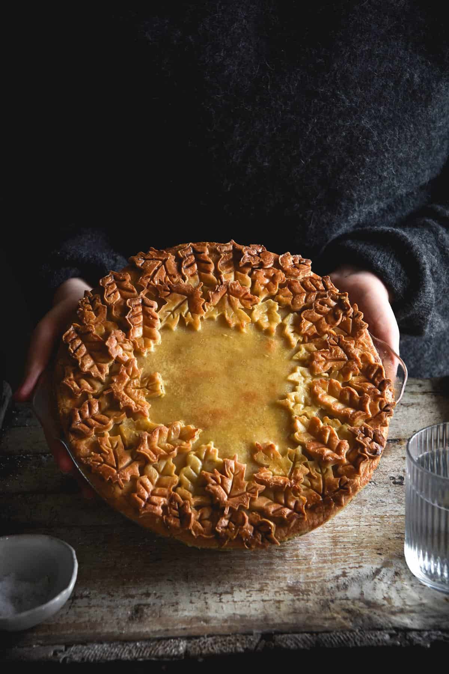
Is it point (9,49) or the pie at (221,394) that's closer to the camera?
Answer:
The pie at (221,394).
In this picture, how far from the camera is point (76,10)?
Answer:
79.3 cm.
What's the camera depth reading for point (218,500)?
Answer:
64.3 cm.
